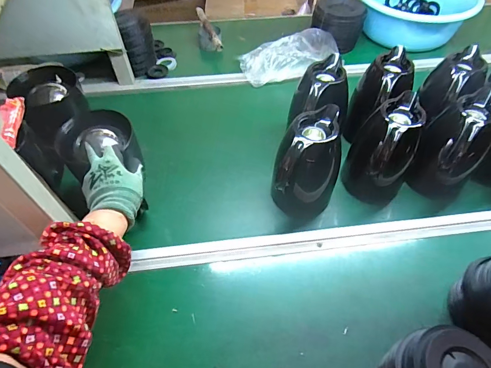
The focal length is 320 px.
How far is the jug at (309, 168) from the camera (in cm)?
61.4
